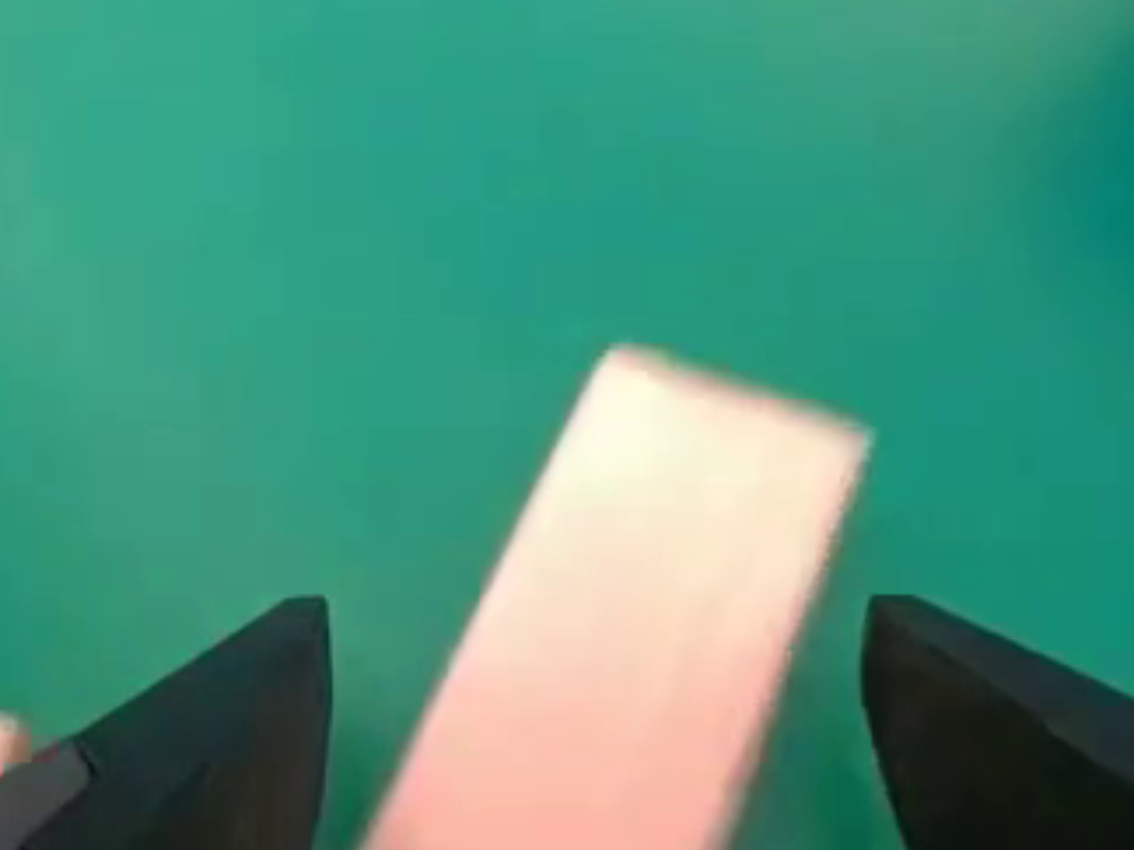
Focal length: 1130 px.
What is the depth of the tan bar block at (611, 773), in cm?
10.7
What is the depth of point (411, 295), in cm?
15.3
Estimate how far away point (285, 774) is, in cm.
8.7
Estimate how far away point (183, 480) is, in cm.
14.1
